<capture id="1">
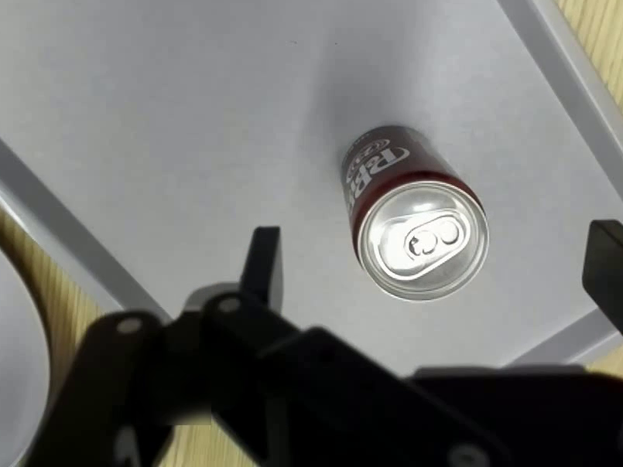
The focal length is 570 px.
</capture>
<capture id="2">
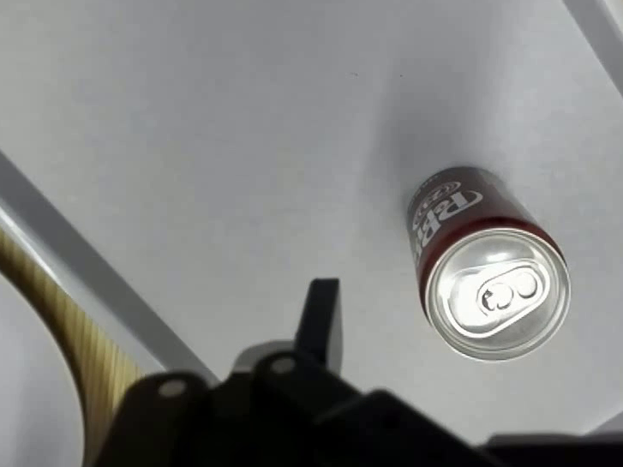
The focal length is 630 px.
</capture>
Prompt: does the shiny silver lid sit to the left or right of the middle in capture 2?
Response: right

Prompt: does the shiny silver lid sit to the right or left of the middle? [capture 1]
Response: right

